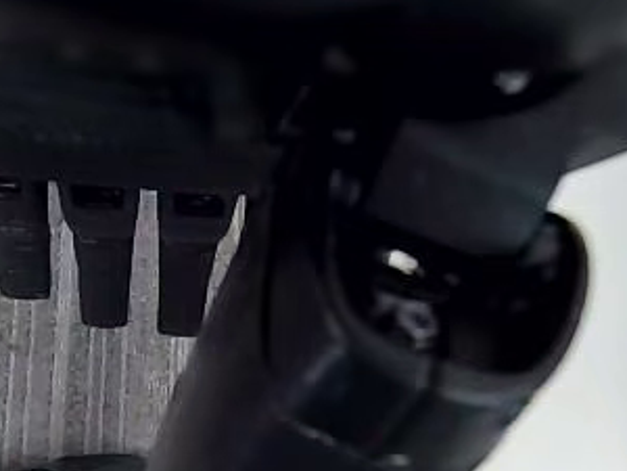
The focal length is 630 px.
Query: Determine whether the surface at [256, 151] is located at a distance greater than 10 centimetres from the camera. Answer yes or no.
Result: No.
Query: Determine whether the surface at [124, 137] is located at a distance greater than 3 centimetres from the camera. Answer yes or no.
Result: Yes.
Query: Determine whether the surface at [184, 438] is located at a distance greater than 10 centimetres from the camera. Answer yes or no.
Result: No.
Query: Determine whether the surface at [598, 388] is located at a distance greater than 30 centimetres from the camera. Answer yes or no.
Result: Yes.
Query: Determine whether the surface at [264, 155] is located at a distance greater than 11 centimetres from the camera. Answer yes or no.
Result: No.
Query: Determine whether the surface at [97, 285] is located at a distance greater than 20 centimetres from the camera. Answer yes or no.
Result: No.
